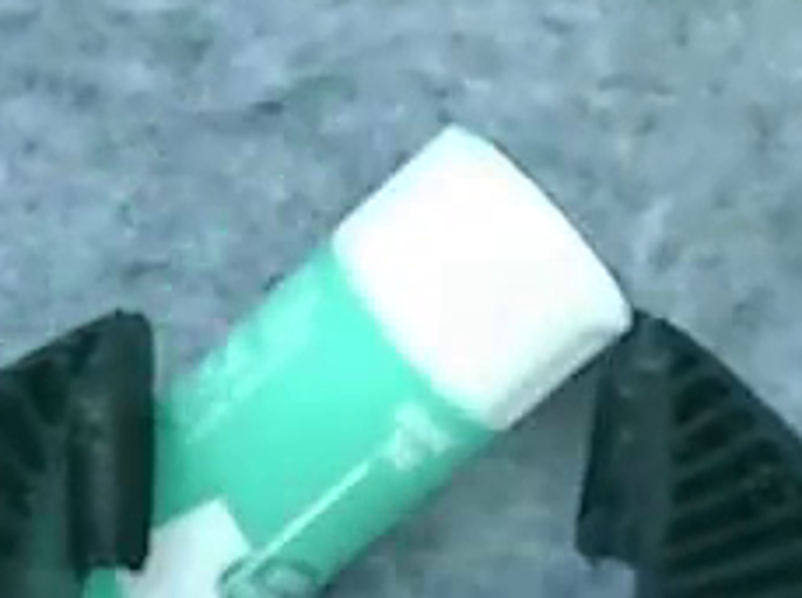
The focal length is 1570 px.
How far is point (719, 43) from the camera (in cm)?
12.2
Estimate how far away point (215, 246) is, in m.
0.132
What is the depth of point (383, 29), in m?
0.127
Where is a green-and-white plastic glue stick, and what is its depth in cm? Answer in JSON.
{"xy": [320, 466], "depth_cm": 12.1}
